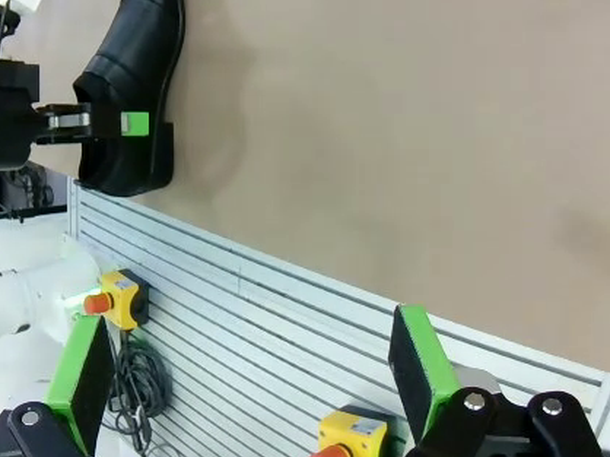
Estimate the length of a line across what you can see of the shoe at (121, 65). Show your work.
Actual size ≈ 8.5 cm
Endpoints: (89, 63), (172, 69)
Size in the image = √((172 − 89)² + (69 − 63)²) = 83 px
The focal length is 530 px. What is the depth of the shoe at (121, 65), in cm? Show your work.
Depth = focal length × actual size ÷ size in the image = 530 × 8.5 ÷ 83 = 54.3 cm
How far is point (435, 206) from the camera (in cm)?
35.8
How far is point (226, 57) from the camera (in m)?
0.49
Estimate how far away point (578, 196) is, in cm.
28.3
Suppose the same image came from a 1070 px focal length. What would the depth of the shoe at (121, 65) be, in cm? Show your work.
Depth = focal length × actual size ÷ size in the image = 1070 × 8.5 ÷ 83 = 109.6 cm
